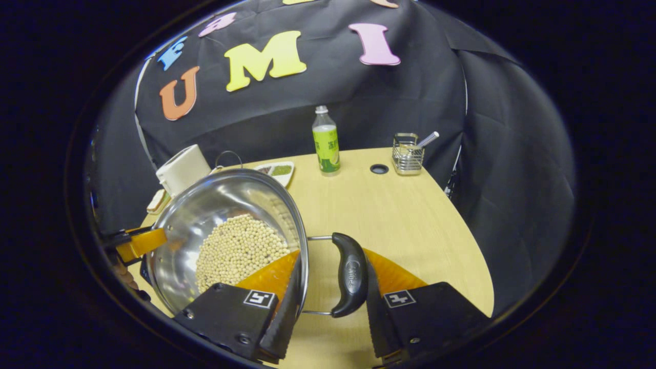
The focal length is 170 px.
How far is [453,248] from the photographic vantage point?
0.743 feet

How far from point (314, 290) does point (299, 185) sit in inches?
12.58

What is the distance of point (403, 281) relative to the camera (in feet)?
0.261

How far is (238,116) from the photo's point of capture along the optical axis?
580 mm

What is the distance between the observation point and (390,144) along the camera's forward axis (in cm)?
70.5

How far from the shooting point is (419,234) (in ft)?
0.890

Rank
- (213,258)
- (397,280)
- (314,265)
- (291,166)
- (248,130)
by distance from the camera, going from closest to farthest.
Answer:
(397,280)
(213,258)
(314,265)
(291,166)
(248,130)

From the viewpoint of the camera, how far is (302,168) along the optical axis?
1.737ft

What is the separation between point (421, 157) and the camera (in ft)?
1.276

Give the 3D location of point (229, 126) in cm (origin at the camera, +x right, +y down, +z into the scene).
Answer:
(-45.2, -32.2, 60.4)

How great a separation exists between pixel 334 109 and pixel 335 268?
633mm

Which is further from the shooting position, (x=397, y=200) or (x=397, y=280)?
(x=397, y=200)

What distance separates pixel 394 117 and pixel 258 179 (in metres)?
0.662

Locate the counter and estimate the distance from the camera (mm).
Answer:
(400, 205), 344 mm

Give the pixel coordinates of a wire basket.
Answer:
(408, 154)

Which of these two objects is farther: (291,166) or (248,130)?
(248,130)

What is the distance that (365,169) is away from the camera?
0.478m

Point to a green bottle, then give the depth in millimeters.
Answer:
[326,141], 404 millimeters

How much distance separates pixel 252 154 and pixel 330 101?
44.7 centimetres

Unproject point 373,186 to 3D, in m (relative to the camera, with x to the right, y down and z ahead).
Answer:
(0.115, -0.008, 0.412)
